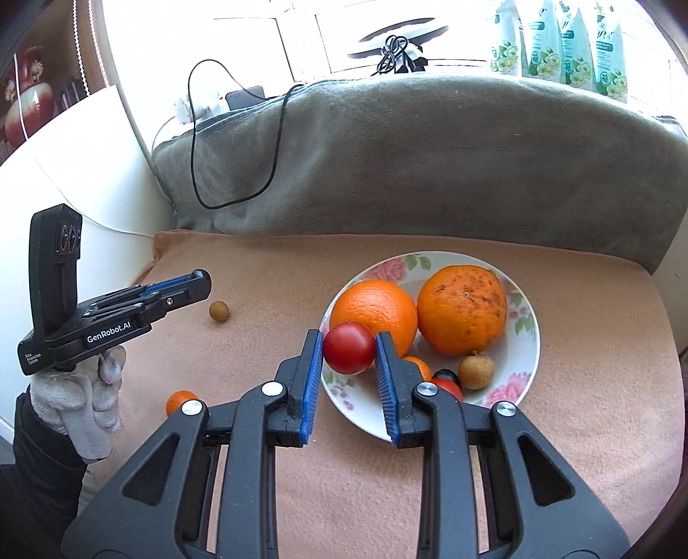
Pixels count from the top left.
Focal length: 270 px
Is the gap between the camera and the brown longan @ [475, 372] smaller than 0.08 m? nope
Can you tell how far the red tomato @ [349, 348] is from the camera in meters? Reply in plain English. 0.112 m, roughly.
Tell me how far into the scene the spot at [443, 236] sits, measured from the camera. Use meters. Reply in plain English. Its depth is about 0.290 m.
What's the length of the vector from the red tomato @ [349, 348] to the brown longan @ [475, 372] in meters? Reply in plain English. Best guess: 0.105 m.
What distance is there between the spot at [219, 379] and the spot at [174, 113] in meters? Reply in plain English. Estimated: 0.464 m.
